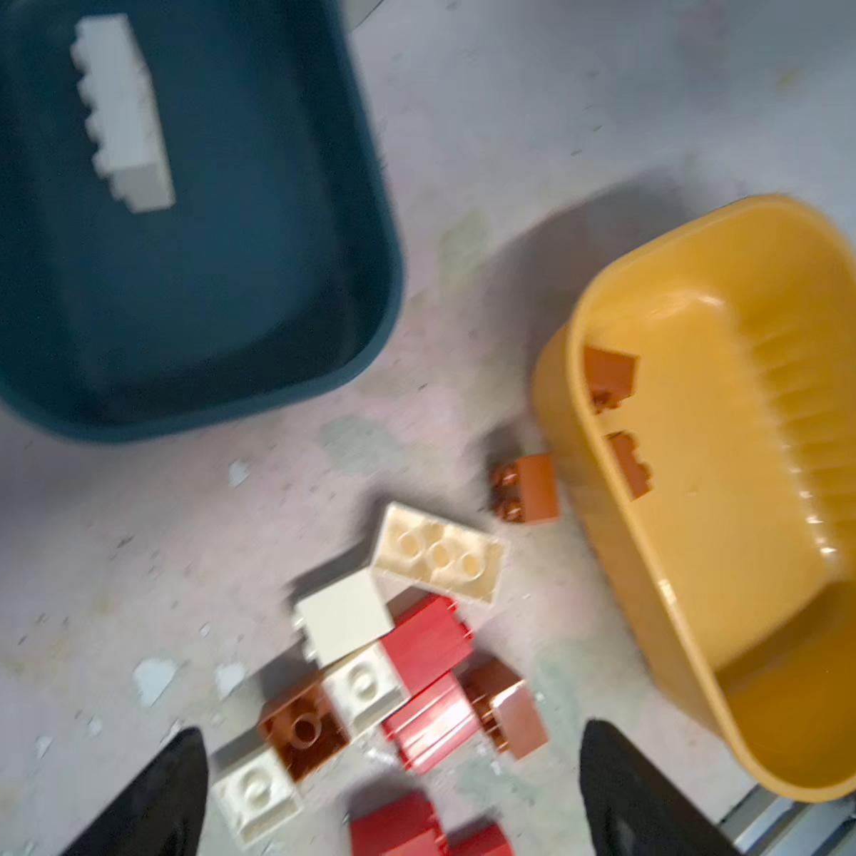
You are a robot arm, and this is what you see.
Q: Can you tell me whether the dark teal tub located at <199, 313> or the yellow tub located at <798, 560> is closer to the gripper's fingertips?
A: dark teal tub
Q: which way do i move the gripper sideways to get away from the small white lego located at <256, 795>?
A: right
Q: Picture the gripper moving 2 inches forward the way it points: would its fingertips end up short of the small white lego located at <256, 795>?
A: Yes.
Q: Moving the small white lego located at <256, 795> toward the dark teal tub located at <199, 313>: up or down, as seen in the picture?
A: up
